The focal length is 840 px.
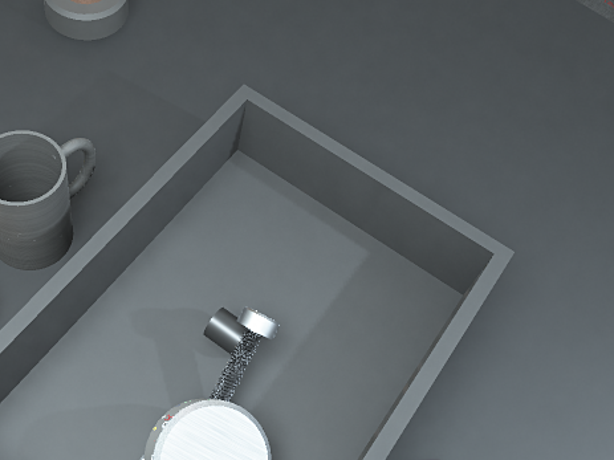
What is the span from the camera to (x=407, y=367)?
68.7 cm

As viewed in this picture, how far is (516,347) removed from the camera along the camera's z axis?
2.358 feet

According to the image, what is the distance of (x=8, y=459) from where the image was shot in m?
0.591

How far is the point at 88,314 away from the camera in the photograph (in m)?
0.658

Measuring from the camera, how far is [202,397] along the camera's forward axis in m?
0.642

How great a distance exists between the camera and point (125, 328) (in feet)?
2.161

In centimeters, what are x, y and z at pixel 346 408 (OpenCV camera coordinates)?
(3.0, 13.8, 66.0)

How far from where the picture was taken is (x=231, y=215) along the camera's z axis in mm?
731

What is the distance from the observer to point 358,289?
0.716 metres

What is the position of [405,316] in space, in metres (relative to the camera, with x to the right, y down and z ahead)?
(0.080, 0.071, 0.711)

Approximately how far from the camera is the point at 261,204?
2.435ft

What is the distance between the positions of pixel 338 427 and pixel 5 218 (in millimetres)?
296

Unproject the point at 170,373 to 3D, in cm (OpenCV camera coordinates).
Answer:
(-10.6, 11.1, 64.7)
